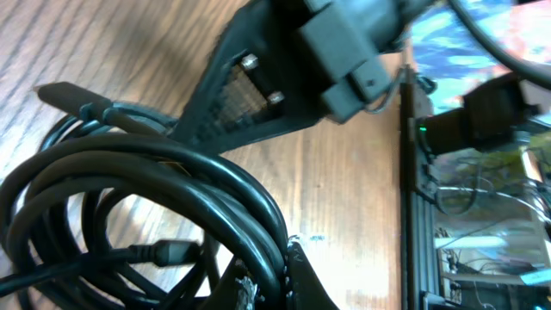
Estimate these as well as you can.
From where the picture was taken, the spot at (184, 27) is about 24.2 cm away.
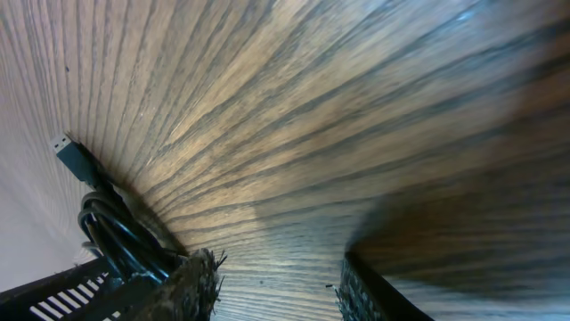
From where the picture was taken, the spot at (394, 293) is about 6.5 cm away.
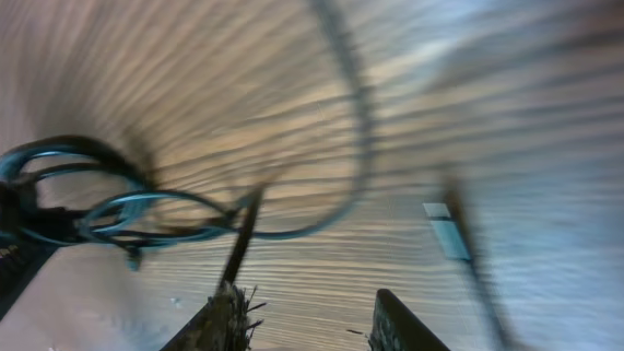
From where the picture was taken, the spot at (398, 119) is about 13.7 cm away.
